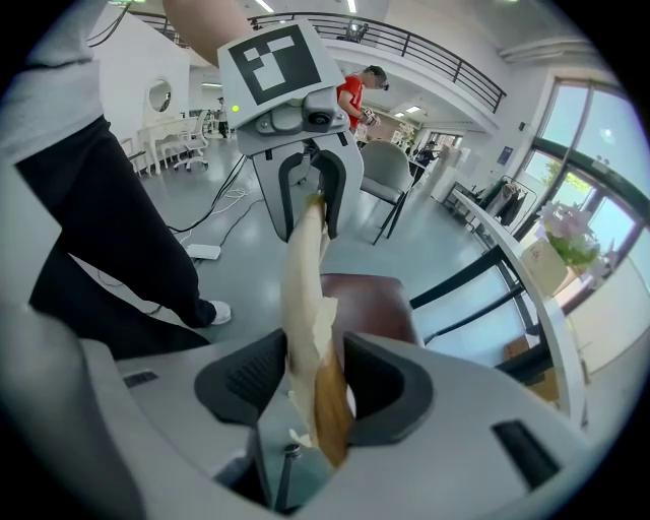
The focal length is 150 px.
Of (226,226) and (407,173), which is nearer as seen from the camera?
(407,173)

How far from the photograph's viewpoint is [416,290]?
1127 mm

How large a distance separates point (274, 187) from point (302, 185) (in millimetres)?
1916

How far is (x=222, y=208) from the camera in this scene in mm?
1222

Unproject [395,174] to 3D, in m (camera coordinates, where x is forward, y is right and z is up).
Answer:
(0.872, 0.520, 0.556)

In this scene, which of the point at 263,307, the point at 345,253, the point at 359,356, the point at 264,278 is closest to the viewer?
the point at 359,356

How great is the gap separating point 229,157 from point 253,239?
7.365 feet

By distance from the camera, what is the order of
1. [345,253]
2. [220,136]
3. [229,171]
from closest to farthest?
1. [345,253]
2. [229,171]
3. [220,136]

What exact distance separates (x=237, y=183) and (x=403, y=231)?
2.090m

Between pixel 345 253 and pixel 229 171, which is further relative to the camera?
pixel 229 171

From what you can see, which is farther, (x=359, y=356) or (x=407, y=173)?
(x=407, y=173)

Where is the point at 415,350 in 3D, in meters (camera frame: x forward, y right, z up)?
(0.068, 0.054, -0.051)

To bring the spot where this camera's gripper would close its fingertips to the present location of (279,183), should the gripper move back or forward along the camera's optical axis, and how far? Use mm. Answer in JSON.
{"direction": "forward", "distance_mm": 26}

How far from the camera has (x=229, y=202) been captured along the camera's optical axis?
1306 mm

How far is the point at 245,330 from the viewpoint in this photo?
66.7 cm

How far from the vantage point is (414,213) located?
2224mm

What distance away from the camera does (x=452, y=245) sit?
6.252ft

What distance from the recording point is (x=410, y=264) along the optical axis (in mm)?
1325

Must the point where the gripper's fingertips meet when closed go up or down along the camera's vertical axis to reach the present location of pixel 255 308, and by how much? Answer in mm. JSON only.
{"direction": "down", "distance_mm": 210}

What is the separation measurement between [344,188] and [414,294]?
4.171 feet

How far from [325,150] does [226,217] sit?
1.294m

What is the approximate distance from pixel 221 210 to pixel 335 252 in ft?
3.471

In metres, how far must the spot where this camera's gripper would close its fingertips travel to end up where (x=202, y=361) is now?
0.070

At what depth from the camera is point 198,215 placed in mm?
1104

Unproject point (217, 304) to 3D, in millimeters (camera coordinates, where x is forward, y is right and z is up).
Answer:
(677, -498, -232)

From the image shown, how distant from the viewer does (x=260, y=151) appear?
116 mm

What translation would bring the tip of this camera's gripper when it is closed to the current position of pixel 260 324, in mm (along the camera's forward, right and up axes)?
(599, -274, -279)
